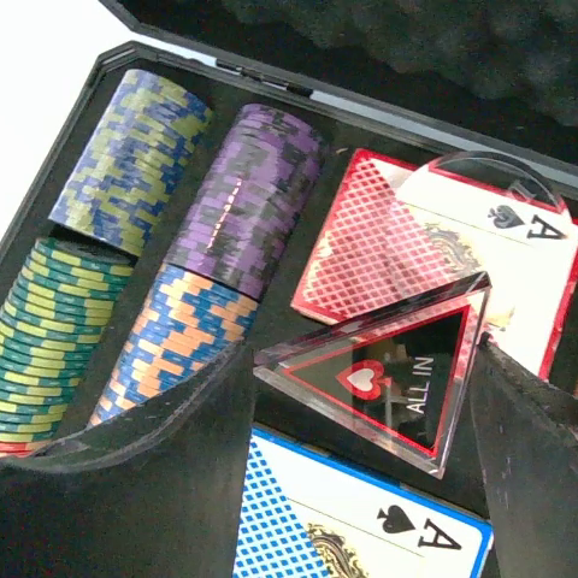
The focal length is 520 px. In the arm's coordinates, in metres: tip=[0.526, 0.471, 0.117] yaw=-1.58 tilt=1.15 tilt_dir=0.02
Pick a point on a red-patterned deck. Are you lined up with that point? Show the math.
Red-patterned deck: pixel (357, 230)
Spot straight below the gripper: (363, 350)
Offset right in the picture ≈ -0.004 m
Offset up in the picture ≈ 0.047 m
Picture right, in the arm's axes = (cos(yaw), sin(yaw)) = (cos(-1.58), sin(-1.58)) = (-0.009, -1.000)
Picture up, in the arm's axes = (-sin(yaw), cos(yaw)) = (1.000, -0.009)
Move = offset right × picture right + offset up × picture up = -0.004 × (-0.009, -1.000) + 0.047 × (1.000, -0.009) = (0.047, 0.004) m
Goal = tip + move = (0.526, 0.471) + (0.047, 0.004) = (0.573, 0.475) m
Distance to move = √(0.047² + 0.004²) = 0.047 m
Lined up (within 0.02 m)? 0.047 ≥ 0.02, so no
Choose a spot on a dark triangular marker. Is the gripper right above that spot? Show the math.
Dark triangular marker: pixel (397, 379)
Spot straight below the gripper: (363, 350)
Offset right in the picture ≈ 0.010 m
Offset up in the picture ≈ -0.010 m
Picture right, in the arm's axes = (cos(yaw), sin(yaw)) = (cos(-1.58), sin(-1.58)) = (-0.009, -1.000)
Picture up, in the arm's axes = (-sin(yaw), cos(yaw)) = (1.000, -0.009)
Move = offset right × picture right + offset up × picture up = 0.010 × (-0.009, -1.000) + (-0.010) × (1.000, -0.009) = (-0.010, -0.010) m
Goal = tip + move = (0.526, 0.471) + (-0.010, -0.010) = (0.516, 0.461) m
Distance to move = √((-0.010)² + (-0.010)²) = 0.014 m
Lined up (within 0.02 m)? 0.014 < 0.02, so yes
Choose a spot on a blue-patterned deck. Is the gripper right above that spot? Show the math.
Blue-patterned deck: pixel (332, 530)
Spot straight below the gripper: (363, 350)
Offset right in the picture ≈ -0.013 m
Offset up in the picture ≈ -0.053 m
Picture right, in the arm's axes = (cos(yaw), sin(yaw)) = (cos(-1.58), sin(-1.58)) = (-0.009, -1.000)
Picture up, in the arm's axes = (-sin(yaw), cos(yaw)) = (1.000, -0.009)
Move = offset right × picture right + offset up × picture up = -0.013 × (-0.009, -1.000) + (-0.053) × (1.000, -0.009) = (-0.053, 0.013) m
Goal = tip + move = (0.526, 0.471) + (-0.053, 0.013) = (0.473, 0.484) m
Distance to move = √((-0.053)² + 0.013²) = 0.055 m
Lined up (within 0.02 m)? 0.055 ≥ 0.02, so no
